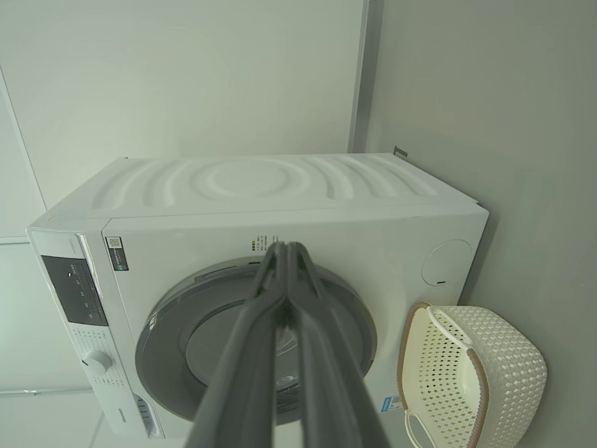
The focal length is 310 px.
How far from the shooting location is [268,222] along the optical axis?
0.522 m

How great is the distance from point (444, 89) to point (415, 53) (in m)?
0.181

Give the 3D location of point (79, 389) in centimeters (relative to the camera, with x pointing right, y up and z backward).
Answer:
(-109.1, -82.5, -134.7)

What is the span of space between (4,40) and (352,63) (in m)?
1.139

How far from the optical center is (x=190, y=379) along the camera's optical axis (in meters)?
0.591

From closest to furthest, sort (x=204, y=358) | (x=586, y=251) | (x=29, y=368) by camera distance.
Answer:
(x=586, y=251), (x=204, y=358), (x=29, y=368)

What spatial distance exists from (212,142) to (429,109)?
0.704 metres

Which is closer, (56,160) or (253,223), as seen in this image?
(253,223)

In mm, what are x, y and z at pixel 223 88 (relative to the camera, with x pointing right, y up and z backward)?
(-256, 460, -1038)

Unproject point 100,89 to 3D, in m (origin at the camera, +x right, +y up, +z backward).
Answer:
(-0.668, 0.454, -0.989)

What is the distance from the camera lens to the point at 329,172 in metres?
0.766

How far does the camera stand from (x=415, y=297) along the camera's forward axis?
2.123 feet

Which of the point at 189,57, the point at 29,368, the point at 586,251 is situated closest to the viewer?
the point at 586,251

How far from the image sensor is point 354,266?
22.80 inches

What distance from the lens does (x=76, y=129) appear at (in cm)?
100.8

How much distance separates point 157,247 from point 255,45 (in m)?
0.809

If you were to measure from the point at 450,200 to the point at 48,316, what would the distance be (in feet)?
5.310

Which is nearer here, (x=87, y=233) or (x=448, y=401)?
(x=87, y=233)

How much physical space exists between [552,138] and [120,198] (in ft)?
2.492

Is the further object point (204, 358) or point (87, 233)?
point (204, 358)

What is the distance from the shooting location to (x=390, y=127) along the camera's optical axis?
3.228ft

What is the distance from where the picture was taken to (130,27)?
0.947 meters

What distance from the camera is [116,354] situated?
0.560 m
